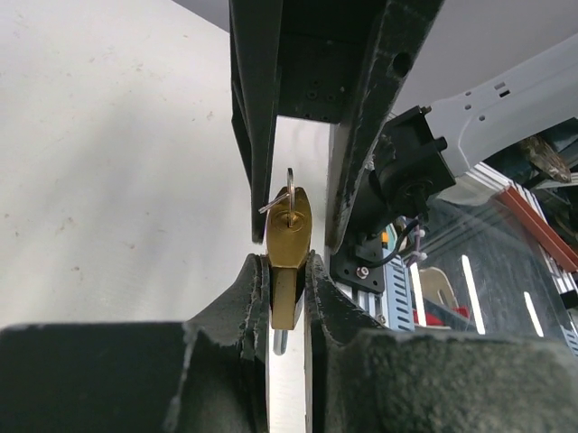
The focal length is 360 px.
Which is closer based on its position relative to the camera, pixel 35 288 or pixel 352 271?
pixel 35 288

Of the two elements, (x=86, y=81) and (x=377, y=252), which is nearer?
(x=86, y=81)

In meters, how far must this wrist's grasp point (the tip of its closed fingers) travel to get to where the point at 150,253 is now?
0.186

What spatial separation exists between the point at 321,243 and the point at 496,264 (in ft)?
1.150

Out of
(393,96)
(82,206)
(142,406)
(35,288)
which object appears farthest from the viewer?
(82,206)

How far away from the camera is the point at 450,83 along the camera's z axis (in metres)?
0.618

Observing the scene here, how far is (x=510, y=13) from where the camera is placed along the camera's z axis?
524mm

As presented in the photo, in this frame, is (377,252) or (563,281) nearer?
(377,252)

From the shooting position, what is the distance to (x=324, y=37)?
148 millimetres

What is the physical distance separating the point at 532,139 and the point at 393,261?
1.687 m

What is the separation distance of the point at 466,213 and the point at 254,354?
62.3 centimetres

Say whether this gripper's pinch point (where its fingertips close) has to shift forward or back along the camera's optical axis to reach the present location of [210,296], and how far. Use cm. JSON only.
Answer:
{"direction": "forward", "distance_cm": 15.2}

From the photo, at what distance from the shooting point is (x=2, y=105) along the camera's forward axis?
299mm

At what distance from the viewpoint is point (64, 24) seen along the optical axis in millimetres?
383

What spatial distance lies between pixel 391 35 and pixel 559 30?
1.954 feet

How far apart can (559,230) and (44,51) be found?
320.6cm

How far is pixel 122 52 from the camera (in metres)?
0.404

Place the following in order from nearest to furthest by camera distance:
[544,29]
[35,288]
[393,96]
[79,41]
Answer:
[393,96], [35,288], [79,41], [544,29]

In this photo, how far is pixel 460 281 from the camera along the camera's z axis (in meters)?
0.499

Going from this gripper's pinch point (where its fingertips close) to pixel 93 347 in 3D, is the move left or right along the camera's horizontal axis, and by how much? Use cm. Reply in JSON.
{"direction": "left", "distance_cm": 1.9}

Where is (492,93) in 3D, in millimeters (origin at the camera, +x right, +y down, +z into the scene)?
(182, -114, 315)

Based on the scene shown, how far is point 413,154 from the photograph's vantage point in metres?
0.332

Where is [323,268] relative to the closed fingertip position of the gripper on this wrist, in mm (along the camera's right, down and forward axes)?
(12, -1, -26)

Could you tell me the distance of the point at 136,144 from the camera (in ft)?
1.136

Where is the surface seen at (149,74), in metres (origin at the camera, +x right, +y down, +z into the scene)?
(-0.162, -0.168, 0.406)

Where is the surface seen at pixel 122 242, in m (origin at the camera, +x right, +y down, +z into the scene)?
(-0.137, 0.018, 0.288)

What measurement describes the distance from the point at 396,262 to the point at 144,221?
1.002 ft
